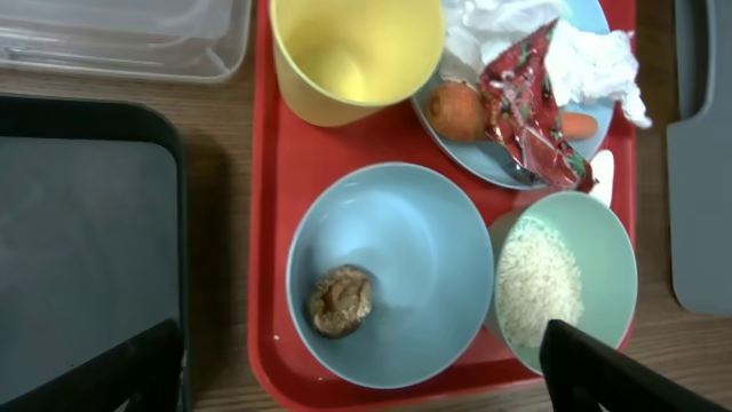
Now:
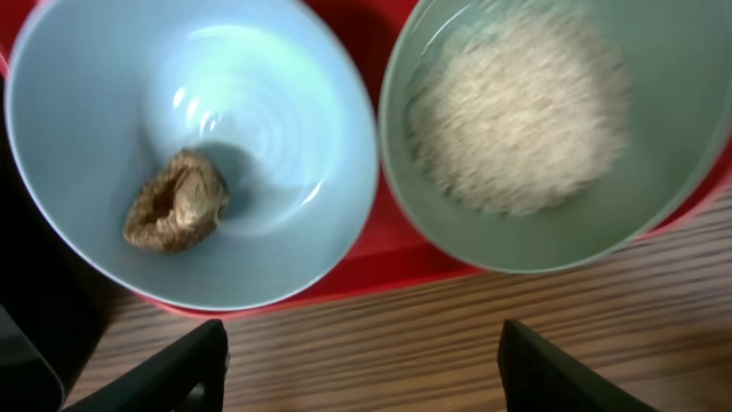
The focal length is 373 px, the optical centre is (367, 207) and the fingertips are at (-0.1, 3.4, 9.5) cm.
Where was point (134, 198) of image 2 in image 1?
[305, 293]
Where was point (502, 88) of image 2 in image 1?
[526, 265]
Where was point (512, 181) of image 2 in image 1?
[530, 322]
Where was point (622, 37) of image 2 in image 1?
[579, 250]
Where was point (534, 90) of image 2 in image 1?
[542, 269]
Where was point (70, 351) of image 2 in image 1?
out of view
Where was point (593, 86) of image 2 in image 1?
[566, 272]
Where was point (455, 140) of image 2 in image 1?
[500, 291]
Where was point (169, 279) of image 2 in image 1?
[335, 357]
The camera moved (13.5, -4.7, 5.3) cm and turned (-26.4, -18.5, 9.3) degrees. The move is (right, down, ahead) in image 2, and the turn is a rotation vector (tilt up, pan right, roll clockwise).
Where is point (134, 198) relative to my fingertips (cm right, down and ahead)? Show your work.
Same point in image 1: (305, 293)
Lens distortion: small
Without the rotation = (305, 293) rotated by (26.4, 18.5, -9.3) degrees = (429, 116)
Parallax in x = 429 - 134 = 295 px
Pixels from centre = 429 - 367 = 62 px
Depth = (focal length * move right - pixels from centre * move ahead) / parallax = (373 * 13.5 - 62 * 5.3) / 295 = (5035.5 - 328.6) / 295 = 4706.9 / 295 = 16.0 cm
Right of the camera = (x - centre x) * depth / focal length = (134 - 367) * 16.0 / 373 = -10.0 cm
Down from the camera = (y - centre y) * depth / focal length = (198 - 207) * 16.0 / 373 = -0.4 cm
From the fingertips = (right, down, depth) - fingertips = (-10.0, -0.4, 16.0) - (-0.1, 3.4, 9.5) = (-9.9, -3.8, 6.5) cm
Is that point where the fingertips would close? no
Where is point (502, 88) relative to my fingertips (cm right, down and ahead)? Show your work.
Same point in image 1: (526, 265)
Lens distortion: small
Without the rotation = (526, 265) rotated by (26.4, 18.5, -9.3) degrees = (710, 33)
Parallax in x = 710 - 502 = 208 px
Pixels from centre = 710 - 367 = 343 px
Depth = (focal length * move right - pixels from centre * move ahead) / parallax = (373 * 13.5 - 343 * 5.3) / 208 = (5035.5 - 1817.9) / 208 = 3217.6 / 208 = 15.5 cm
Right of the camera = (x - centre x) * depth / focal length = (502 - 367) * 15.5 / 373 = 5.6 cm
Down from the camera = (y - centre y) * depth / focal length = (88 - 207) * 15.5 / 373 = -4.9 cm
From the fingertips = (right, down, depth) - fingertips = (5.6, -4.9, 15.5) - (-0.1, 3.4, 9.5) = (5.7, -8.3, 6.0) cm
Is that point where the fingertips would close? no
